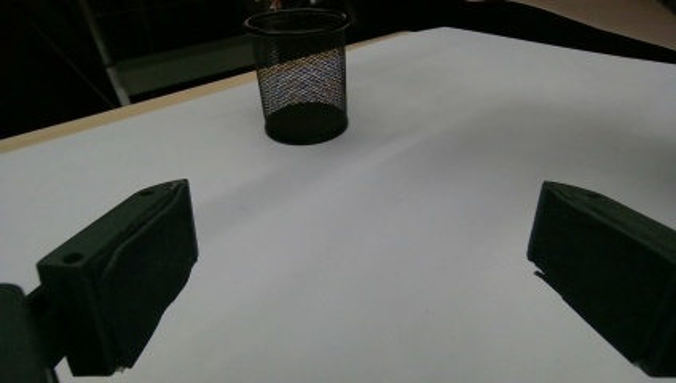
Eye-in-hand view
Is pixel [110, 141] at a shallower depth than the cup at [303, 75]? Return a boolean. false
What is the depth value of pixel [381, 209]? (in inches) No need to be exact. 10 in
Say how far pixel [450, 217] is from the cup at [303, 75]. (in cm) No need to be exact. 16 cm
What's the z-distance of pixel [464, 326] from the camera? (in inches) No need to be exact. 7 in
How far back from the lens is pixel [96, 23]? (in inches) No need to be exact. 51 in
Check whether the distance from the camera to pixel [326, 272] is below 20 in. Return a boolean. true
